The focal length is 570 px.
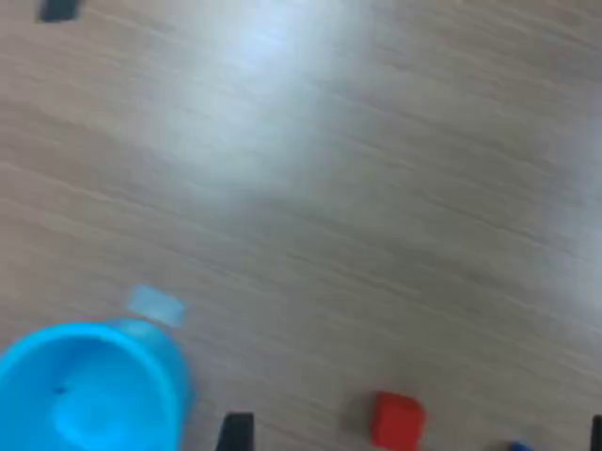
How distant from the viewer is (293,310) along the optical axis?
1.173 feet

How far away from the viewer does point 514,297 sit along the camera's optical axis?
36.0 cm

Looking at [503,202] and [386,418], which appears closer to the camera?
[386,418]

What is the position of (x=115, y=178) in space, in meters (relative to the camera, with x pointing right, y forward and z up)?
(-0.114, 0.356, 0.030)

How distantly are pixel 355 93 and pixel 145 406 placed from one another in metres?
0.230

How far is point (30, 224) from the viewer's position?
1.164 ft

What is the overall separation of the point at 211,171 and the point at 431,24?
0.539 feet

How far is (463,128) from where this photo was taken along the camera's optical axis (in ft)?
1.181

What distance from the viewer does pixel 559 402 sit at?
360mm

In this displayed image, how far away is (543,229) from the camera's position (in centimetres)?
36.0

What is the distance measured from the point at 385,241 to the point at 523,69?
0.451 ft

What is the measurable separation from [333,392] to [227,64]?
21.4 centimetres

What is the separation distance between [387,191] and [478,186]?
0.057 metres

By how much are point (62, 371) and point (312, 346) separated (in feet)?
0.488

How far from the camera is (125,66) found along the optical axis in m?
0.357

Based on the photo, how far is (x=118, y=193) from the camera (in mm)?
356

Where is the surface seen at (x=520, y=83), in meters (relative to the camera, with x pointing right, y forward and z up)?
(0.137, 0.361, 0.090)

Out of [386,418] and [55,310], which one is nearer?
[386,418]

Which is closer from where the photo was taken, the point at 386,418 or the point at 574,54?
the point at 386,418

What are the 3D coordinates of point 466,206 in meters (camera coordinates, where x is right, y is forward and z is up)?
(0.104, 0.360, 0.013)

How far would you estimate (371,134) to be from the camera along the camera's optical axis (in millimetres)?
359
